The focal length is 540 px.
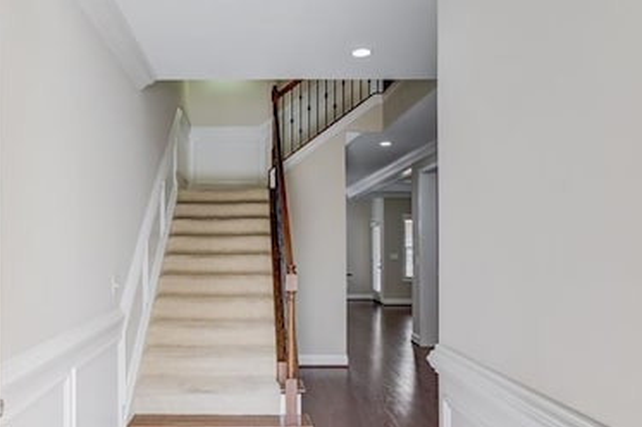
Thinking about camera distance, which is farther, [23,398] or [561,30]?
[23,398]

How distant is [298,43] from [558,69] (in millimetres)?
2054

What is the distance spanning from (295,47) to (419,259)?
177 inches

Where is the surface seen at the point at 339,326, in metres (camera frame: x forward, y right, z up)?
(5.84, 0.18, -1.21)

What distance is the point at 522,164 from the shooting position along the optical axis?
1.46 m

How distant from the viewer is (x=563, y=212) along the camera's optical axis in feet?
4.18

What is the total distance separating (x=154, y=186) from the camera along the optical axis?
4572mm

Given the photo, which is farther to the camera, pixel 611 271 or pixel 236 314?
pixel 236 314

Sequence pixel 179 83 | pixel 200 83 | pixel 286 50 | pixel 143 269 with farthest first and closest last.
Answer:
pixel 200 83
pixel 179 83
pixel 143 269
pixel 286 50

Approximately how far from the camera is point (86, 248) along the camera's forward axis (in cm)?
252

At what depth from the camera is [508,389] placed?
1475 mm

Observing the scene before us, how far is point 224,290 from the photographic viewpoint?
4704 mm

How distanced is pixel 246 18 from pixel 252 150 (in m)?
4.51

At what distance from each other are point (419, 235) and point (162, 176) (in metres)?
3.54

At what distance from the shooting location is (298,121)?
23.4ft

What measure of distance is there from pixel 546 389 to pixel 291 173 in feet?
15.5

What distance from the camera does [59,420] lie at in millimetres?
2090

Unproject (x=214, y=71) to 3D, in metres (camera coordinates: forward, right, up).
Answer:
(3.60, -0.72, 0.94)

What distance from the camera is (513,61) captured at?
1.52m

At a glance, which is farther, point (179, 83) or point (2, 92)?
point (179, 83)

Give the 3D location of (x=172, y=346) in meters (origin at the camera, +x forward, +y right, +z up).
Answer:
(4.03, -1.15, -1.03)

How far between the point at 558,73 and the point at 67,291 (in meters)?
1.95

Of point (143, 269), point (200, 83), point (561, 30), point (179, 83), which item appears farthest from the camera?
point (200, 83)
